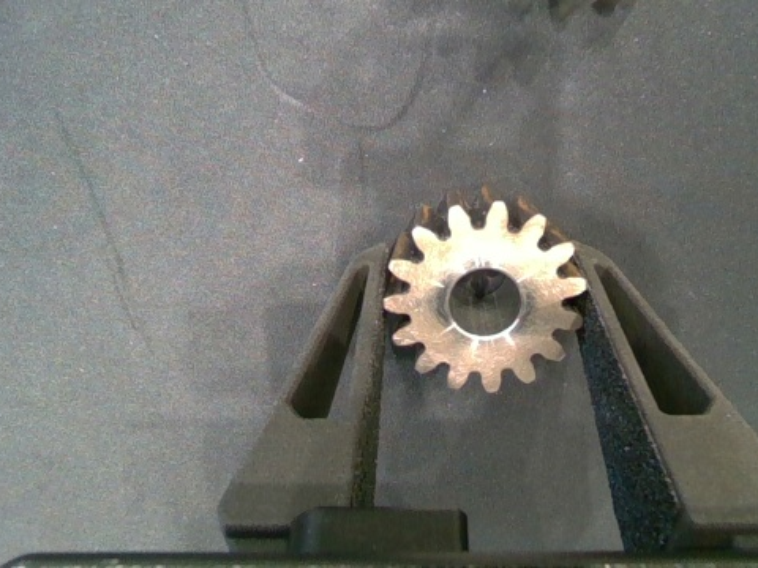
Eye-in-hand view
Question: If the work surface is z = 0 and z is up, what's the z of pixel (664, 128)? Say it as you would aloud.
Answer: Zero inches.

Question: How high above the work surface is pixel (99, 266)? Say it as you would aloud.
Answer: Zero inches.

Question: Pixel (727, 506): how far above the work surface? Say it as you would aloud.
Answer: Three inches.

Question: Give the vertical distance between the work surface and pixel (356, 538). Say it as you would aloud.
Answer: Three inches.

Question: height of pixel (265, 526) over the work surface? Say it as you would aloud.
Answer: Three inches.

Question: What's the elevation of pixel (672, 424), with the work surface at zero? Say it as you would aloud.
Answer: Two inches.

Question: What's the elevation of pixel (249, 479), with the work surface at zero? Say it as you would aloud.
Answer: Three inches.

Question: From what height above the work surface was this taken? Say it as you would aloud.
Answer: Five inches.

